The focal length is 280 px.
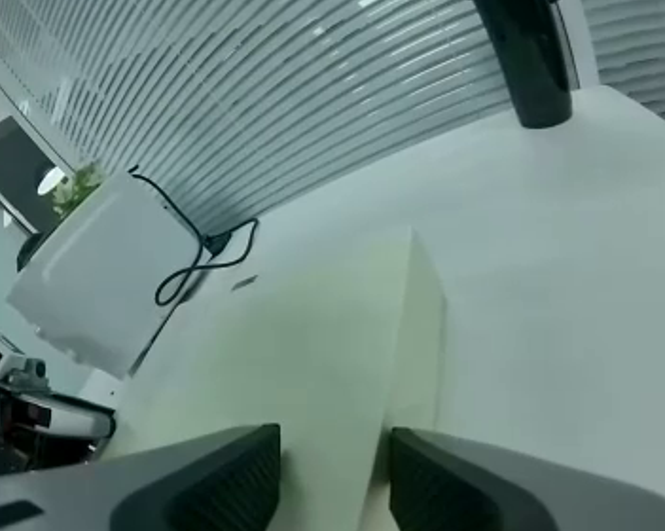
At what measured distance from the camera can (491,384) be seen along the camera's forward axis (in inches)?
5.50

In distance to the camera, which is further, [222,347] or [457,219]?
[457,219]

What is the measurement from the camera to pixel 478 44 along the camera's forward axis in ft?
1.06

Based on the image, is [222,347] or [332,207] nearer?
[222,347]

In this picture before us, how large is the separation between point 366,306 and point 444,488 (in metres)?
0.08

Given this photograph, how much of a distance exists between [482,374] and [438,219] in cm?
16.7

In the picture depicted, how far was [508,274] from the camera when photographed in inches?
7.20

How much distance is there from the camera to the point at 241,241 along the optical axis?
0.58 metres

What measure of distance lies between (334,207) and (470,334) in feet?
0.99

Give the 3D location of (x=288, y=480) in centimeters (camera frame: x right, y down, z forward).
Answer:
(-1.7, 8.0, 9.0)

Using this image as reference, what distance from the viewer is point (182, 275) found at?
0.51m

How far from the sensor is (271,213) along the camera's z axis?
599 millimetres

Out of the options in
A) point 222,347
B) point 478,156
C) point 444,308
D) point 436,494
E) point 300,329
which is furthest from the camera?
point 478,156

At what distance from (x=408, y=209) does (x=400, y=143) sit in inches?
7.76

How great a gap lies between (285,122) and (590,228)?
0.47 m

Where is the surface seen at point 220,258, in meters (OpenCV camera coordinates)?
(-0.235, -0.016, 0.581)

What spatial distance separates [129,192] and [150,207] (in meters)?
0.05

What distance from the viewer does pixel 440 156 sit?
361mm

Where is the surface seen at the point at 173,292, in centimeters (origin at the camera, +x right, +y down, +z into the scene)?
(-29.8, 4.7, 49.5)

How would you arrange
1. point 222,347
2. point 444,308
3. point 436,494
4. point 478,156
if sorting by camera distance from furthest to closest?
point 478,156 > point 444,308 > point 222,347 > point 436,494

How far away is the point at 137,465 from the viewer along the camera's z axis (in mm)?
53

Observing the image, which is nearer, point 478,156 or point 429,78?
point 478,156

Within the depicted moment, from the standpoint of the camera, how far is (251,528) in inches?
2.63
